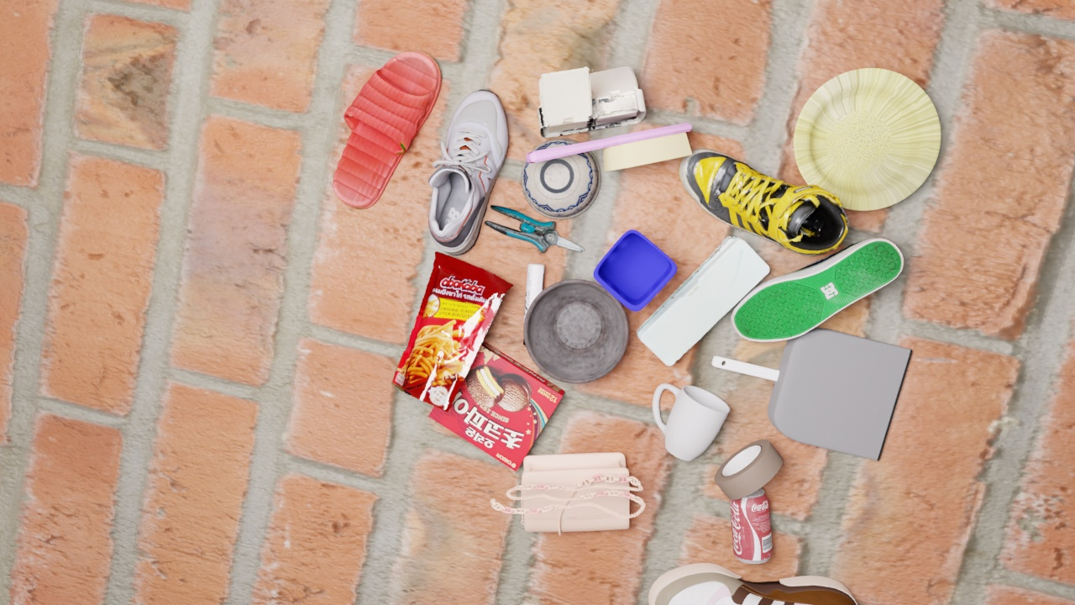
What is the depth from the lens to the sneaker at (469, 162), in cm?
106.4
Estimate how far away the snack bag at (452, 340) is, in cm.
111.1
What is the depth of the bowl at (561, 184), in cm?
108.1
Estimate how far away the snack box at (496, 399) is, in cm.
113.5
